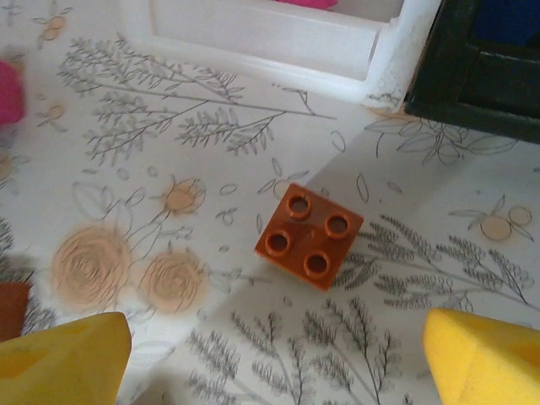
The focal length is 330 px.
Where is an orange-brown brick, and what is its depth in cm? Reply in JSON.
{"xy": [308, 236], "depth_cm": 12.5}
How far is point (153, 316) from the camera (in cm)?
14.5
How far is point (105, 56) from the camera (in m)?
0.181
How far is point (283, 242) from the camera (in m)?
0.124
